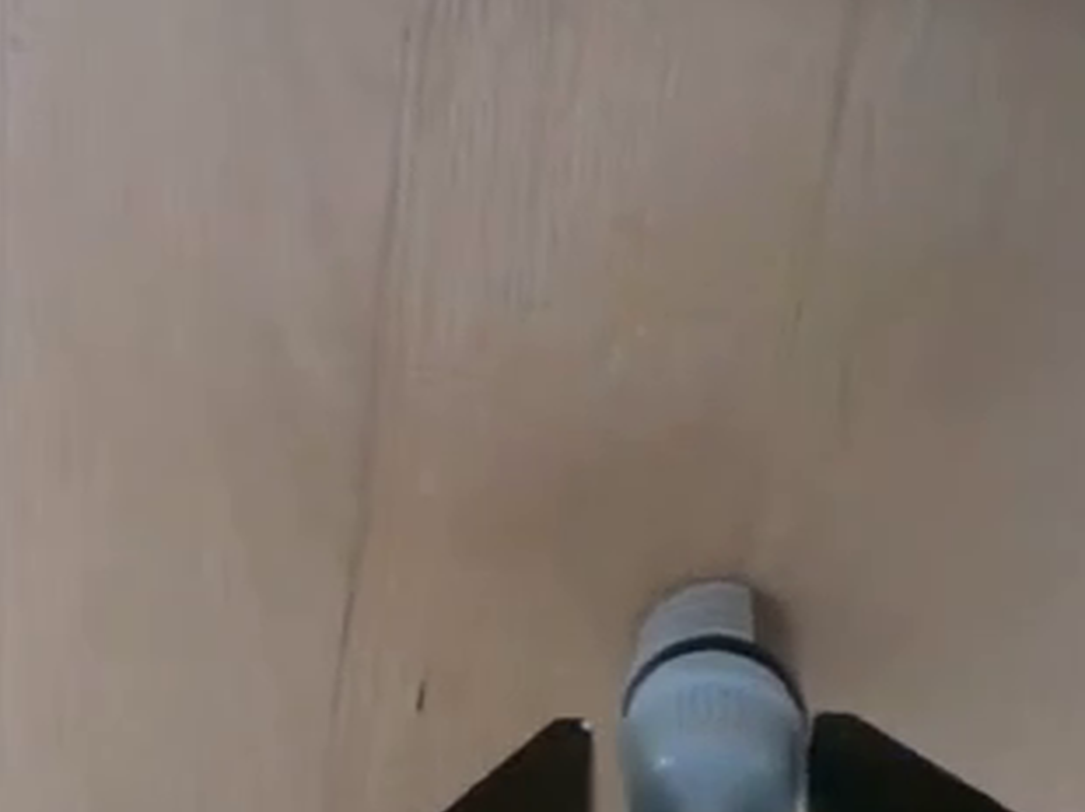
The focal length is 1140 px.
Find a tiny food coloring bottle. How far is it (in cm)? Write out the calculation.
Position in the image: (705, 729)
Endpoints: (617, 731), (810, 731)
Size in the image = 810 − 617 = 193 px
Physical size ≈ 1.8 cm
Depth = focal length × physical size ÷ size in the image = 1140 × 1.8 ÷ 193 = 10.6 cm
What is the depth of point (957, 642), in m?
0.136
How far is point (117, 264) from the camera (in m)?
0.132
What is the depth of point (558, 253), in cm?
12.8
